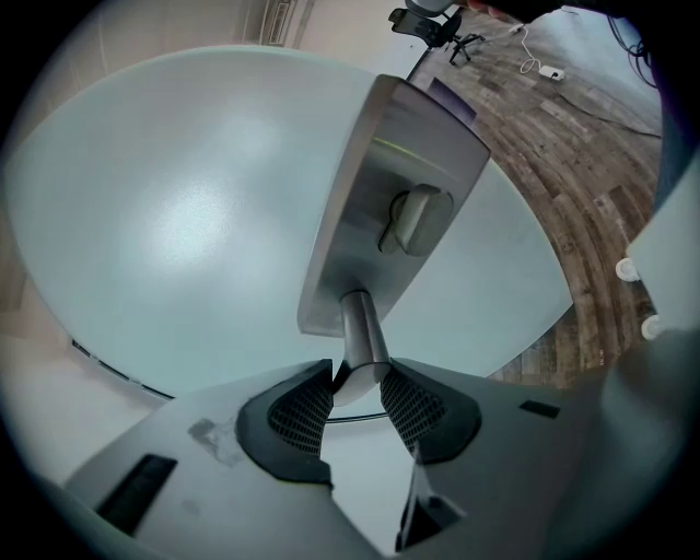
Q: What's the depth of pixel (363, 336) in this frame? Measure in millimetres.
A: Estimated at 97 mm.
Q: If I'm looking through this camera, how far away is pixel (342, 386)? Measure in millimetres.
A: About 88 mm.
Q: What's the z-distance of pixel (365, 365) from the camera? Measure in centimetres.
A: About 8.2 cm from the camera.
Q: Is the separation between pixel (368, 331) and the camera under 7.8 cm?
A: no
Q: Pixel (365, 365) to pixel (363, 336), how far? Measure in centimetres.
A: Estimated: 1.9 cm.
